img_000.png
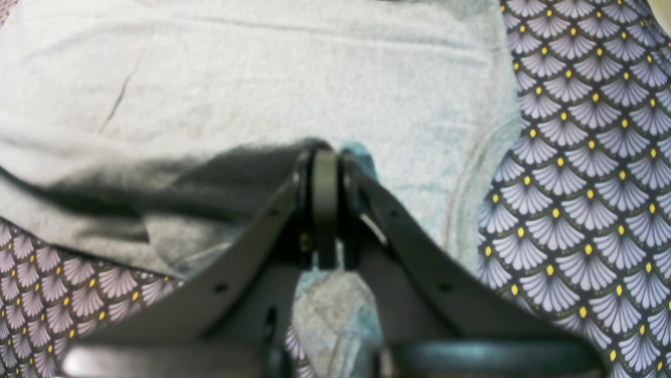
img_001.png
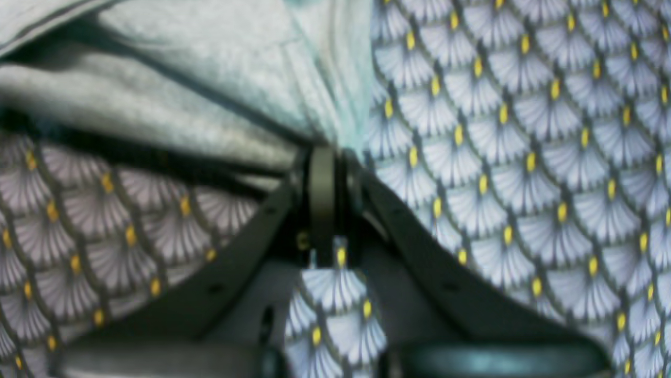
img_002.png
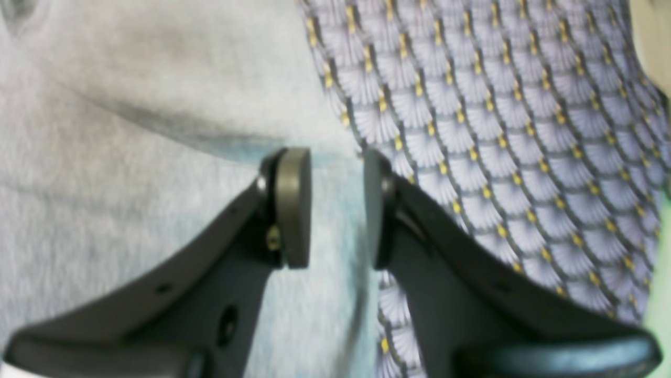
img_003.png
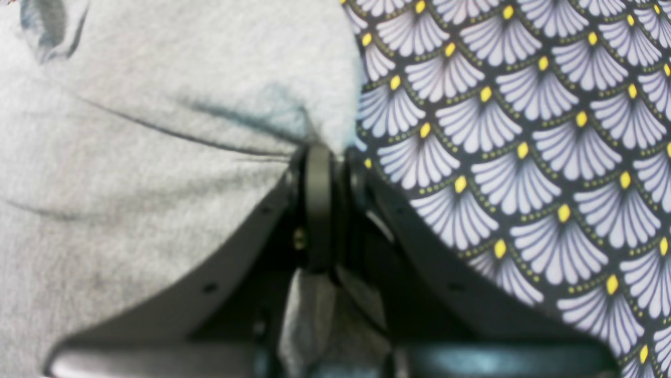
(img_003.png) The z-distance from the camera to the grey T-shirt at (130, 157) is 0.13 m.
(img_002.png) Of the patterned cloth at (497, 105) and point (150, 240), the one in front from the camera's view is point (150, 240).
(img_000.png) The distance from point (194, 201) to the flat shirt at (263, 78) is 0.13 m.
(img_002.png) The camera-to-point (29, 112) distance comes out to 0.14 m.
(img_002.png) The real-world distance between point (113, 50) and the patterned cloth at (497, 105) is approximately 0.25 m.
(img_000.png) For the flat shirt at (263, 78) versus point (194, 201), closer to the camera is point (194, 201).
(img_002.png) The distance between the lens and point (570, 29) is 0.23 m.
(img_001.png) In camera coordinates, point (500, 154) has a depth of 0.14 m.
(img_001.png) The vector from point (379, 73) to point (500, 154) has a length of 0.07 m.
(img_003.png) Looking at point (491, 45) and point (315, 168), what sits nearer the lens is point (315, 168).
